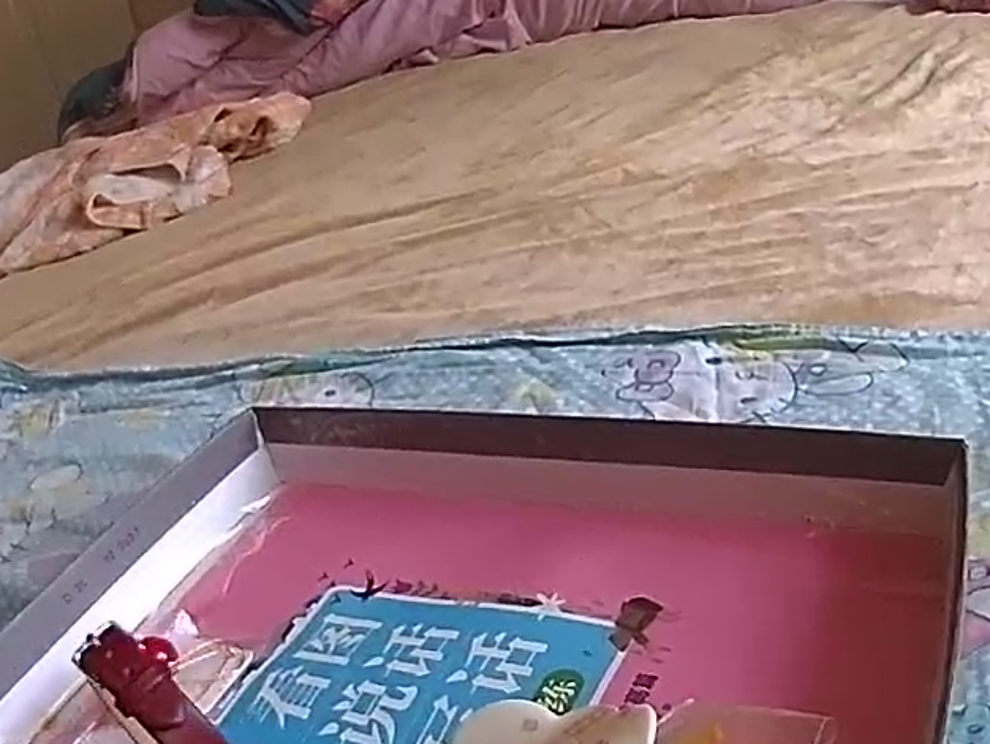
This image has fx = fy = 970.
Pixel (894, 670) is 0.000 metres above the bed.
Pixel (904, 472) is 0.022 metres above the bed.
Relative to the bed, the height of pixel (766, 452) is 0.025 metres.
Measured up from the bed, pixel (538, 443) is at 0.023 metres.
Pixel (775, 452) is 0.025 metres above the bed.
